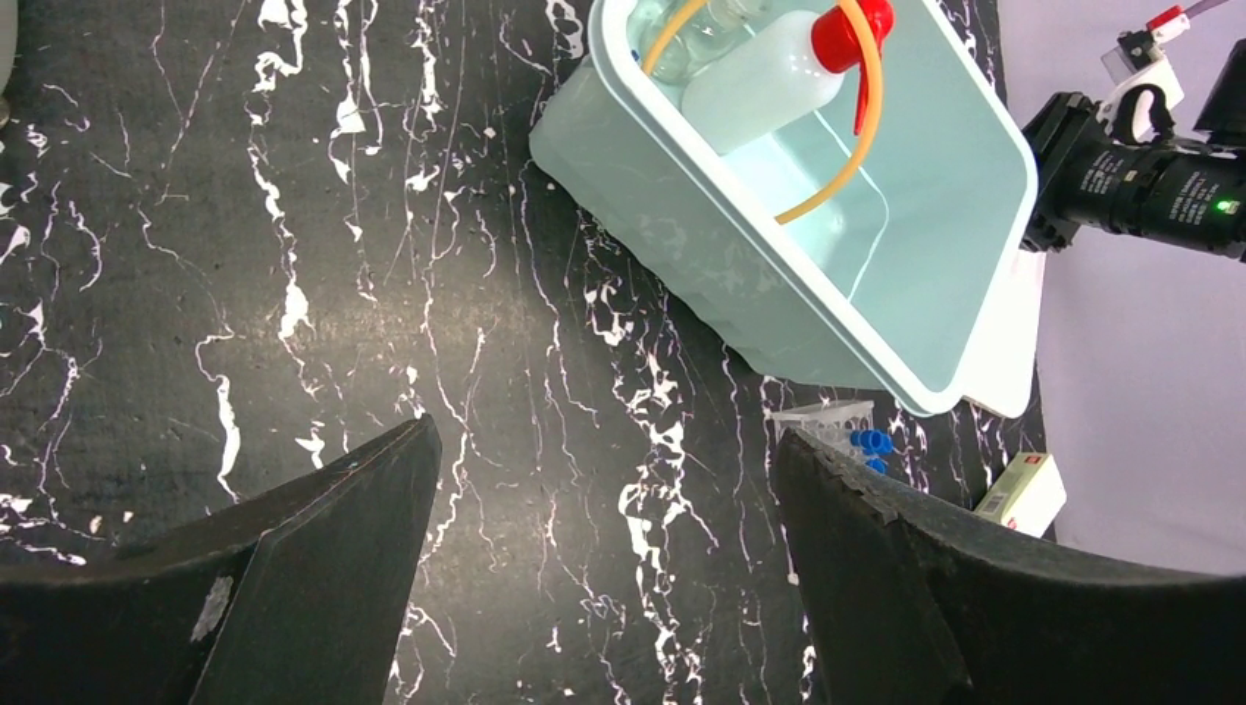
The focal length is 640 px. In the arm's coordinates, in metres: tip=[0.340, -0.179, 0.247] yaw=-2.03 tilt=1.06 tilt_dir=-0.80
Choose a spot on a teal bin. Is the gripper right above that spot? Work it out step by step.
Teal bin: at (832, 316)
Going straight down, the gripper lands at: (388, 422)
Gap right in the picture ≈ 0.189 m
Gap up in the picture ≈ 0.055 m
Picture right, in the arm's axes = (cos(yaw), sin(yaw)) = (cos(-2.03), sin(-2.03)) = (-0.443, -0.896)
Picture up, in the arm's axes = (-sin(yaw), cos(yaw)) = (0.896, -0.443)
Move = gap right × picture right + gap up × picture up = 0.189 × (-0.443, -0.896) + 0.055 × (0.896, -0.443) = (-0.034, -0.194) m
Goal = tip + move = (0.340, -0.179) + (-0.034, -0.194) = (0.306, -0.373) m
Length of the move = √((-0.034)² + (-0.194)²) = 0.197 m
Lined up (within 0.02 m)? 0.197 ≥ 0.02, so no
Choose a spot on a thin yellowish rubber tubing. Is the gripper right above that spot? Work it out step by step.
Thin yellowish rubber tubing: at (872, 58)
Going straight down, the gripper lands at: (388, 422)
Gap right in the picture ≈ 0.209 m
Gap up in the picture ≈ 0.194 m
Picture right, in the arm's axes = (cos(yaw), sin(yaw)) = (cos(-2.03), sin(-2.03)) = (-0.443, -0.896)
Picture up, in the arm's axes = (-sin(yaw), cos(yaw)) = (0.896, -0.443)
Move = gap right × picture right + gap up × picture up = 0.209 × (-0.443, -0.896) + 0.194 × (0.896, -0.443) = (0.081, -0.273) m
Goal = tip + move = (0.340, -0.179) + (0.081, -0.273) = (0.421, -0.452) m
Length of the move = √(0.081² + (-0.273)²) = 0.285 m
Lined up (within 0.02 m)? 0.285 ≥ 0.02, so no
